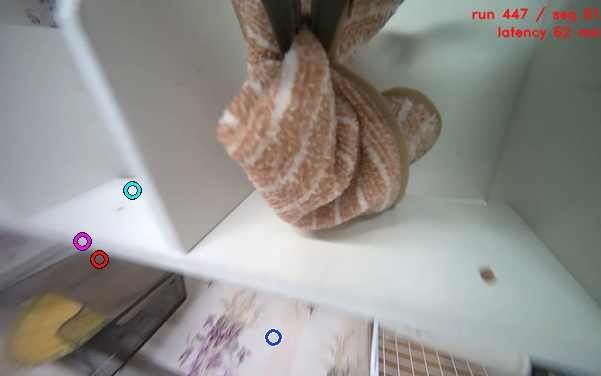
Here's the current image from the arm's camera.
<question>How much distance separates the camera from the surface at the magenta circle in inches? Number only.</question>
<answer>6.0</answer>
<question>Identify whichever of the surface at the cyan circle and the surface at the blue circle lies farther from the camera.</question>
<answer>surface at the blue circle</answer>
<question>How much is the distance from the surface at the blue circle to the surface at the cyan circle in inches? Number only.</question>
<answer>12.0</answer>
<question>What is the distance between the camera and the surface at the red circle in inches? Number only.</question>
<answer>16.4</answer>
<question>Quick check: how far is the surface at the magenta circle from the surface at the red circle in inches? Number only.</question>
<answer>14.5</answer>
